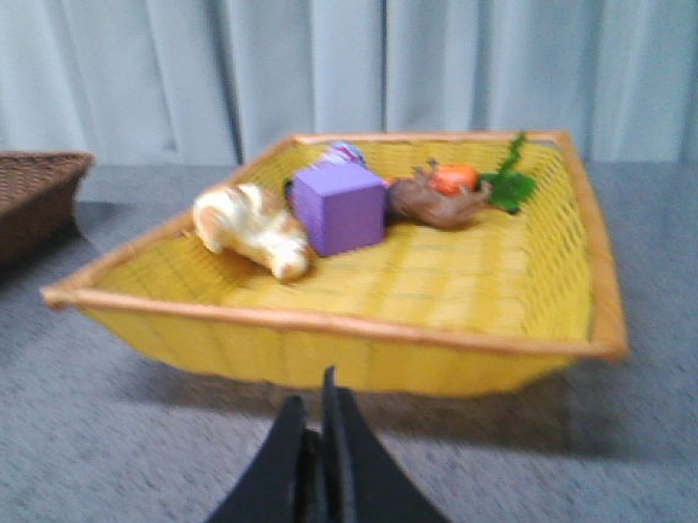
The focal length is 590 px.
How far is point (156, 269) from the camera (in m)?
0.403
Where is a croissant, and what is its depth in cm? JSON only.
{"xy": [243, 218], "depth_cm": 45.2}
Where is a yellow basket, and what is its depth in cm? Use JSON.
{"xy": [482, 308], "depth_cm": 40.6}
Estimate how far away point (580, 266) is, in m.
0.334
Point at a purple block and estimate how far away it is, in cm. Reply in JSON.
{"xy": [339, 199], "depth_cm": 48.1}
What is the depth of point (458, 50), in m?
0.675
